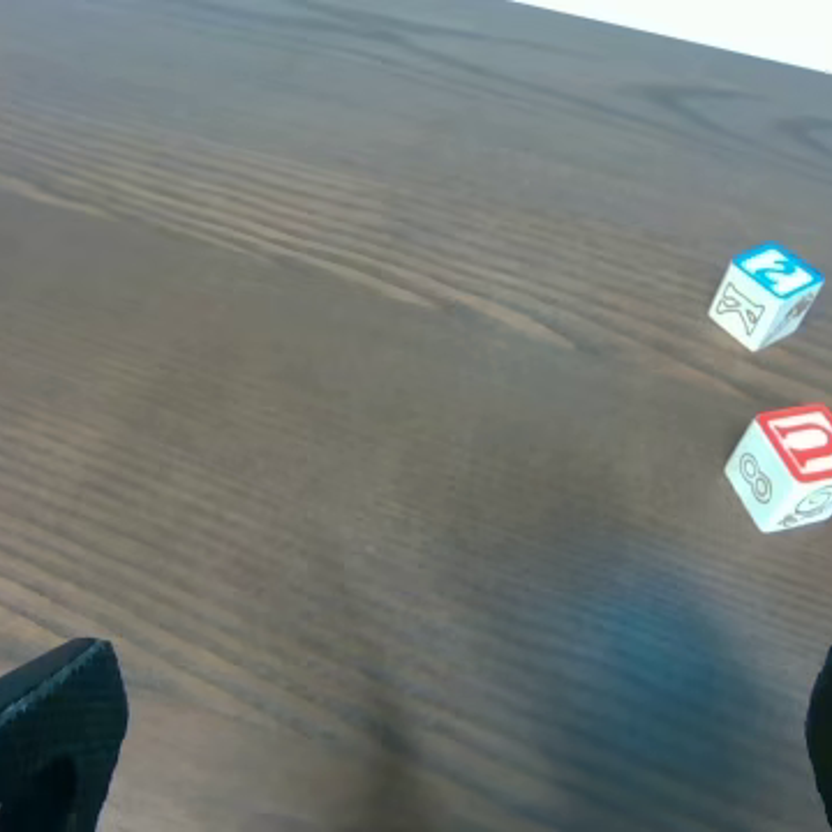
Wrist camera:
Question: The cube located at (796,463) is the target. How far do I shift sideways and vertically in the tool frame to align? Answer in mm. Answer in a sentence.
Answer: To center the cube located at (796,463) on the tool axis, the gripper moves 111 mm right and 49 mm down.

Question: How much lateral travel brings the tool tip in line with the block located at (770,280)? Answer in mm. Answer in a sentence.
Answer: In the left-right direction, the block located at (770,280) is displaced from the claw by 128 mm right.

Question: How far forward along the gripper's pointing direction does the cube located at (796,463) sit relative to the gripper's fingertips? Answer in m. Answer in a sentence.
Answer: Depth-wise, along the approach, the cube located at (796,463) lies in front of the fingers by 0.143 m.

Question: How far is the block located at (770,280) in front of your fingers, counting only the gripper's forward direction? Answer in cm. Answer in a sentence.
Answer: The axial distance from the jaws to the block located at (770,280) is 23.2 cm.

